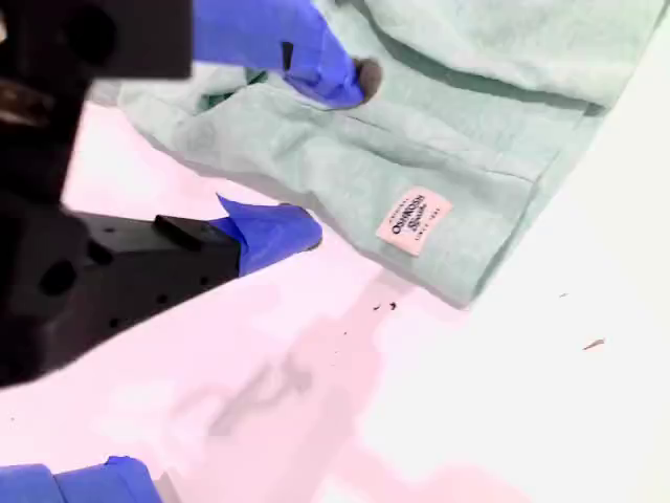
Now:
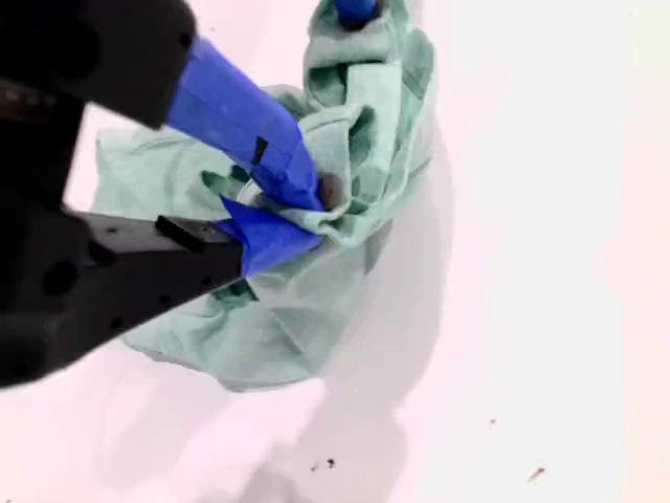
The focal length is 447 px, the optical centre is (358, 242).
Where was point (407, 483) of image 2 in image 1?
[463, 375]
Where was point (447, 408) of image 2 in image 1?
[522, 318]
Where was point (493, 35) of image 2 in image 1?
out of view
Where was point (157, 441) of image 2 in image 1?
[221, 295]
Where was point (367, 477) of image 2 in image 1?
[424, 363]
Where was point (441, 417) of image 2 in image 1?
[513, 325]
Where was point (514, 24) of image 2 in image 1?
out of view
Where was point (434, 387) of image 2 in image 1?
[513, 297]
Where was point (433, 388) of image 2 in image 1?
[512, 298]
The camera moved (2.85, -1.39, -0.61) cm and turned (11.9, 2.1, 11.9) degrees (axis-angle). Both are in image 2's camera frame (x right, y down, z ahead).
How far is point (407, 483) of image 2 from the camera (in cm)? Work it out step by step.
Same point in image 1: (463, 375)
Lens distortion: too large to triangulate
Depth ≈ 15.5 cm
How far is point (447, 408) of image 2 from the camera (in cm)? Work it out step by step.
Same point in image 1: (522, 318)
Lens distortion: too large to triangulate
Depth ≈ 15.7 cm
